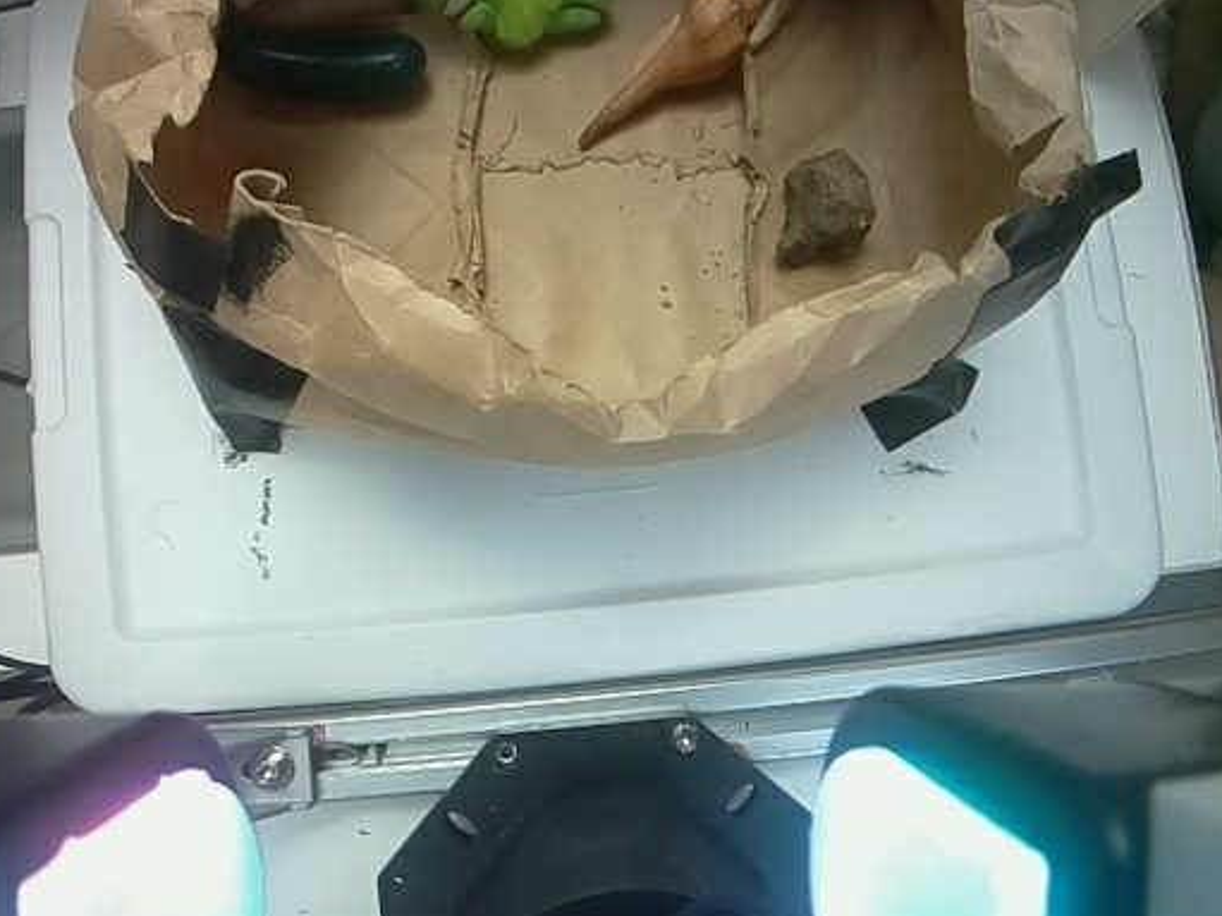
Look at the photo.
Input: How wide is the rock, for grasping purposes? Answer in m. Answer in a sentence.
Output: The width across the rock works out to 0.030 m.
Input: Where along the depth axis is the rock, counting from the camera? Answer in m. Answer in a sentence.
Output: Seen from the camera, the rock lies at a depth of 0.266 m.
